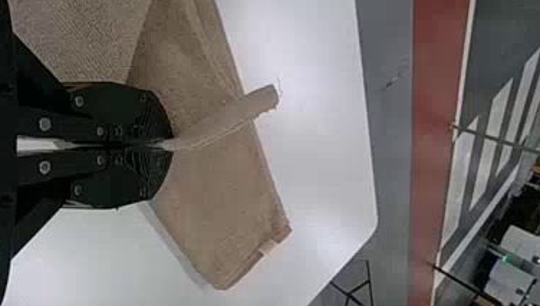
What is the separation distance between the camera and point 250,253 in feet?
1.597

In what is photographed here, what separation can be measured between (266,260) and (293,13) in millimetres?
411

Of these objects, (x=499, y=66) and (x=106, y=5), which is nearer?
(x=106, y=5)

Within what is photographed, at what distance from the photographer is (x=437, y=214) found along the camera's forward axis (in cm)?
387.0

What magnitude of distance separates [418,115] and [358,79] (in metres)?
2.297

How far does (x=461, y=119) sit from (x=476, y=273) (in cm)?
627.5

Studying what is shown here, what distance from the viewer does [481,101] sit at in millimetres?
3430

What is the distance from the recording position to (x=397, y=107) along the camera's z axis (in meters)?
2.269

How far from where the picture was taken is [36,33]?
241 millimetres

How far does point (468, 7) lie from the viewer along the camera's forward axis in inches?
95.77

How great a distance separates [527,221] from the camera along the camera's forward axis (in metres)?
6.639

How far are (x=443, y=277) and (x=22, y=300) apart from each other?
249.59 inches

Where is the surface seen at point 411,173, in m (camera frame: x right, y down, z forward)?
(1.331, 0.189, 2.890)

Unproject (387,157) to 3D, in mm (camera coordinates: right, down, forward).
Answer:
(937, 34, 2464)

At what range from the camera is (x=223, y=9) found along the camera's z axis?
0.338m

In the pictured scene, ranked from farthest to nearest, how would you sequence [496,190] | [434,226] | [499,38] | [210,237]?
[496,190]
[434,226]
[499,38]
[210,237]

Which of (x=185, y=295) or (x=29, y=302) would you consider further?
(x=185, y=295)

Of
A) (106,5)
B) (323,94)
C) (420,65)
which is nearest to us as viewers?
(106,5)

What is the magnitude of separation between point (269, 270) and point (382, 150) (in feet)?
6.605

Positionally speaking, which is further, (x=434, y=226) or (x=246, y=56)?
(x=434, y=226)

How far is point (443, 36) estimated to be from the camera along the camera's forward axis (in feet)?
7.642

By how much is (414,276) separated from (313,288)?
4280 millimetres

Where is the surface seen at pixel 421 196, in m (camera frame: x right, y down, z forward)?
(1.627, 0.462, 3.298)
